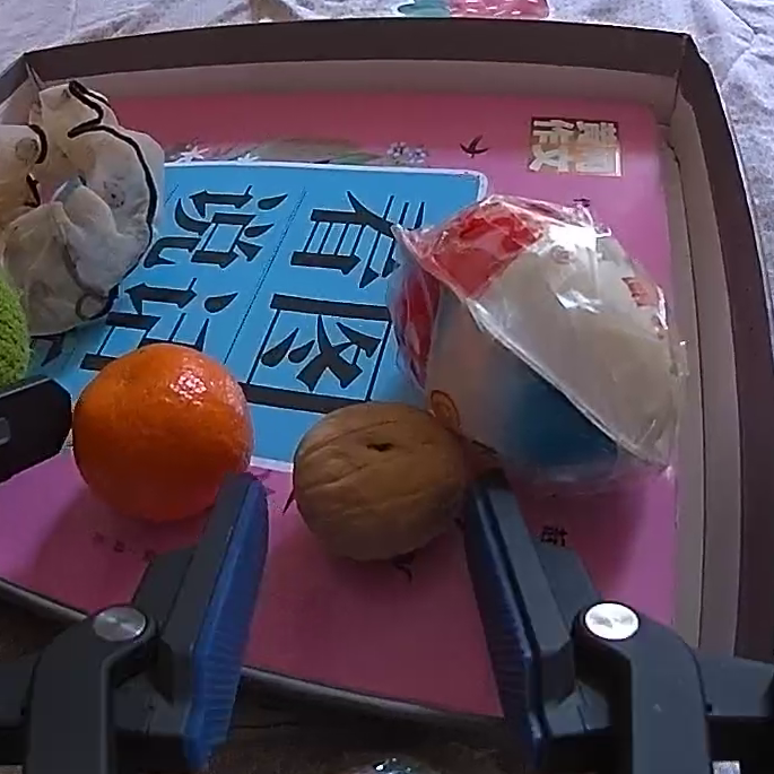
width of the walnut? Answer in centimeters.

3.4 centimeters

